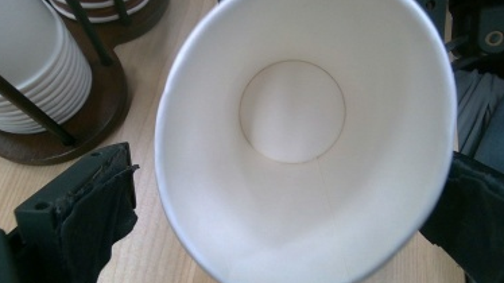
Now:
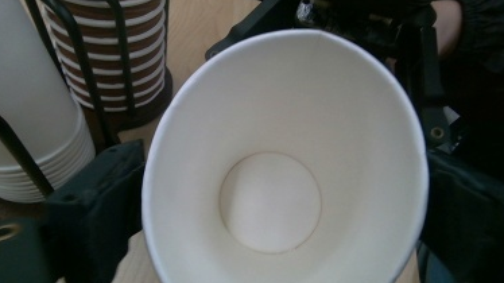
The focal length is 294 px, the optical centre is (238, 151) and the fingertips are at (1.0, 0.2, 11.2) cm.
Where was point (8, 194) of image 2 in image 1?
[6, 126]
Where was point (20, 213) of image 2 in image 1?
[27, 144]
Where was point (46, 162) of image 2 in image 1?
[31, 86]
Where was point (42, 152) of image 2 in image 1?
[24, 76]
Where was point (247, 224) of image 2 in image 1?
[270, 137]
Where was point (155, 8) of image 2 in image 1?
out of view
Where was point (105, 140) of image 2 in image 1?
[101, 58]
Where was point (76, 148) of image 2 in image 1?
[65, 67]
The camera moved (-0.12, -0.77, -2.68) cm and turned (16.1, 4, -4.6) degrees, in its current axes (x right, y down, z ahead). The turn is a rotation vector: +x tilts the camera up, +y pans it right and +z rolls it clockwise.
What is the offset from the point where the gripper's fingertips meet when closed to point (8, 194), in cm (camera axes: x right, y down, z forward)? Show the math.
Same point in image 1: (6, 126)
Lens distortion: small
Corrected for the turn = (6, 126) rotated by (-16.1, -4, 4.6) degrees = (-32, 189)
Shift in x = -32 - 8 = -40 px
Pixels from centre = -32 - 238 = -270 px
Depth = (focal length * move right - pixels from centre * move ahead) / shift = (294 * (-0.12) - (-270) * (-2.68)) / (-40) = (-35.28 - 723.6) / (-40) = -758.88 / (-40) = 19.0 cm
Right of the camera ~ -15.1 cm
Down from the camera ~ 2.9 cm
From the fingertips = (right, down, depth) - fingertips = (-15.1, 2.9, 19.0) - (1.0, 0.2, 11.2) = (-16.1, 2.7, 7.8) cm
Between the fingers? no
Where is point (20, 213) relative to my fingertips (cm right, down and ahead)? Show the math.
Same point in image 1: (27, 144)
Lens distortion: small
Corrected for the turn = (27, 144) rotated by (-16.1, -4, 4.6) degrees = (-14, 211)
Shift in x = -14 - 20 = -34 px
Pixels from centre = -14 - 238 = -252 px
Depth = (focal length * move right - pixels from centre * move ahead) / shift = (294 * (-0.12) - (-252) * (-2.68)) / (-34) = (-35.28 - 675.36) / (-34) = -710.64 / (-34) = 20.9 cm
Right of the camera ~ -15.7 cm
Down from the camera ~ 4.5 cm
From the fingertips = (right, down, depth) - fingertips = (-15.7, 4.5, 20.9) - (1.0, 0.2, 11.2) = (-16.7, 4.3, 9.7) cm
Between the fingers? no
